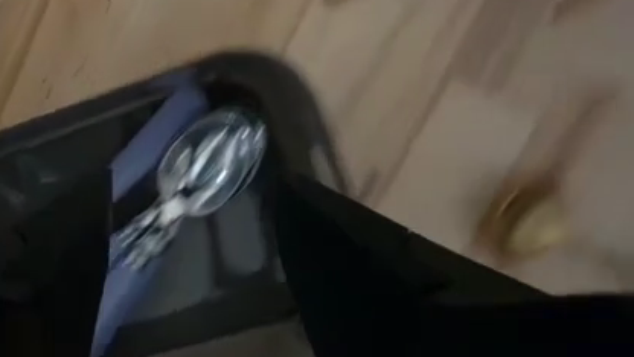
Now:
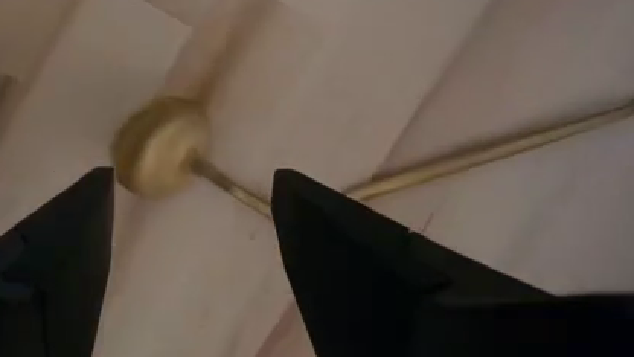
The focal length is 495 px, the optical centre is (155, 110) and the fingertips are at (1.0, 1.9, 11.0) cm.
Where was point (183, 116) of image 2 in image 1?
[548, 200]
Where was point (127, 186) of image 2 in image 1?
[500, 251]
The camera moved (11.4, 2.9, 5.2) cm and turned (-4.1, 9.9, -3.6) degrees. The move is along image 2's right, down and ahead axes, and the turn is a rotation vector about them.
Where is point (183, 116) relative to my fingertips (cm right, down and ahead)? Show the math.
Match in image 1: (548, 200)
Lens distortion: small
Without the rotation = (548, 200) rotated by (4.1, -9.9, 3.6) degrees = (417, 175)
Shift in x = 417 - 183 = 234 px
Pixels from centre = 417 - 155 = 262 px
Depth = (focal length * move right - pixels from centre * move ahead) / shift = (495 * 11.4 - 262 * 5.2) / 234 = (5643 - 1362.4) / 234 = 4280.6 / 234 = 18.3 cm
Right of the camera = (x - centre x) * depth / focal length = (183 - 155) * 18.3 / 495 = 1.0 cm
Down from the camera = (y - centre y) * depth / focal length = (116 - 110) * 18.3 / 495 = 0.2 cm
From the fingertips = (right, down, depth) - fingertips = (1.0, 0.2, 18.3) - (1.0, 1.9, 11.0) = (0.0, -1.7, 7.3) cm
Is that point where the fingertips would close? no
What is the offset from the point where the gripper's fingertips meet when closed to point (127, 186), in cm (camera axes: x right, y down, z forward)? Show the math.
Match in image 1: (500, 251)
Lens distortion: small
Without the rotation = (500, 251) rotated by (4.1, -9.9, 3.6) degrees = (374, 219)
Shift in x = 374 - 127 = 247 px
Pixels from centre = 374 - 155 = 219 px
Depth = (focal length * move right - pixels from centre * move ahead) / shift = (495 * 11.4 - 219 * 5.2) / 247 = (5643 - 1138.8) / 247 = 4504.2 / 247 = 18.2 cm
Right of the camera = (x - centre x) * depth / focal length = (127 - 155) * 18.2 / 495 = -1.0 cm
Down from the camera = (y - centre y) * depth / focal length = (186 - 110) * 18.2 / 495 = 2.8 cm
From the fingertips = (right, down, depth) - fingertips = (-1.0, 2.8, 18.2) - (1.0, 1.9, 11.0) = (-2.0, 0.9, 7.2) cm
Is that point where the fingertips would close? no
